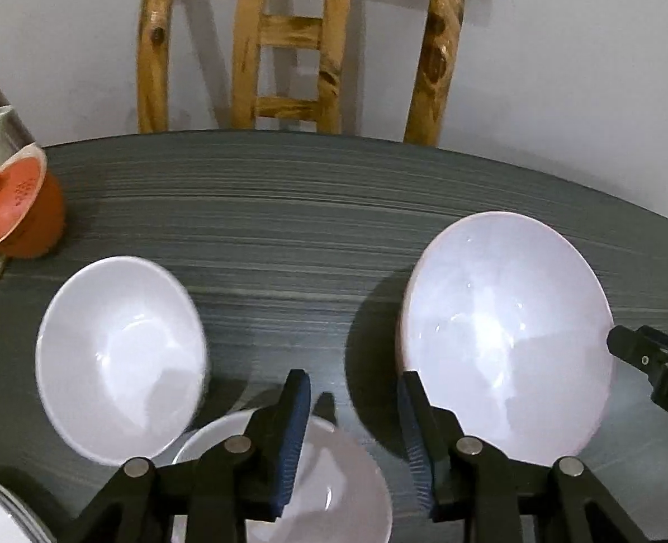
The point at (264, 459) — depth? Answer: About 7 centimetres.
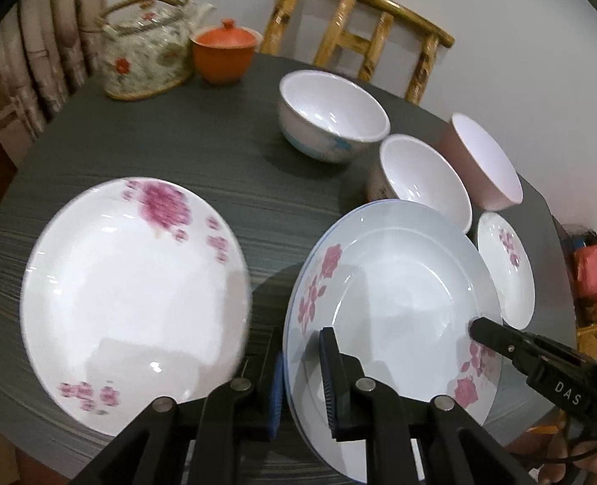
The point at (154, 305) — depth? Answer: About 15 centimetres.
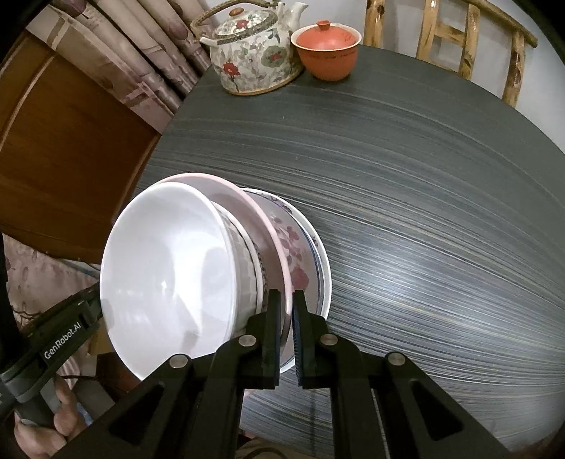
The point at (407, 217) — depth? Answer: About 20 centimetres.
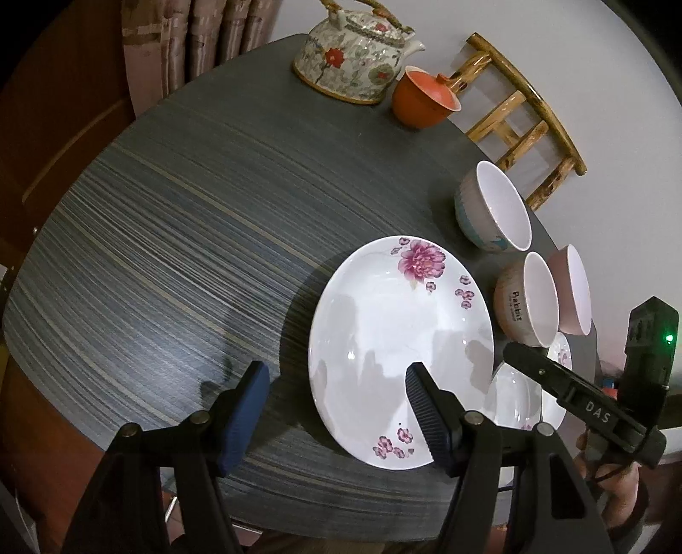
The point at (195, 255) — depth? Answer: About 16 centimetres.
